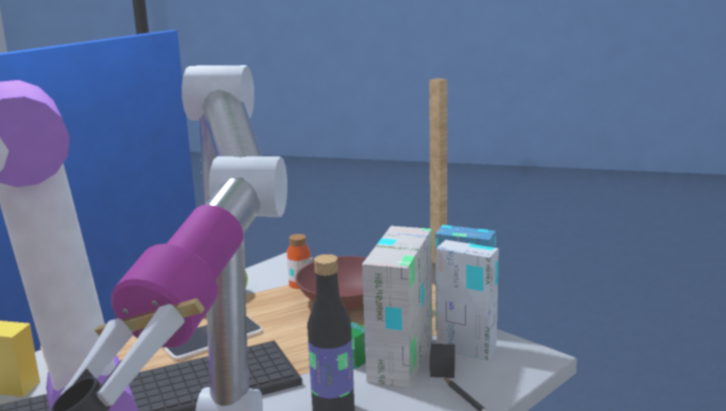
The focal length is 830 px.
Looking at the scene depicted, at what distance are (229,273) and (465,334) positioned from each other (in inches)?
18.99

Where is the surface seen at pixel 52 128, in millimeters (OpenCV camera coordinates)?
(-318, -79, 850)

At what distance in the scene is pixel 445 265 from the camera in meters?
1.256

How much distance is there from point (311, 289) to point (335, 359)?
403 mm

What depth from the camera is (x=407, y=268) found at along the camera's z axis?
114.3cm

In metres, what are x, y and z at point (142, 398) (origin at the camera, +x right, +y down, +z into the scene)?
(-0.313, 0.273, 1.176)

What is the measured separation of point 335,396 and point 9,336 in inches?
18.89

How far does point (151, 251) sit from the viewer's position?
691mm

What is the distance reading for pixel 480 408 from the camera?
113.6 cm

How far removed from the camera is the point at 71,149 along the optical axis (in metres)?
1.682

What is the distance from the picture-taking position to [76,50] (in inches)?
64.78

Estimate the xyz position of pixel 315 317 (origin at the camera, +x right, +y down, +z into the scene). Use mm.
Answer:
(-62, 148, 1090)

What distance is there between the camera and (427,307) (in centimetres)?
128.5

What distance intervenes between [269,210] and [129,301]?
183 mm

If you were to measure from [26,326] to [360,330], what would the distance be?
493 mm

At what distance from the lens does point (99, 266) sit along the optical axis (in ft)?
5.858

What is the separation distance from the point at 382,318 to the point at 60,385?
0.439m

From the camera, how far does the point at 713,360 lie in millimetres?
2555
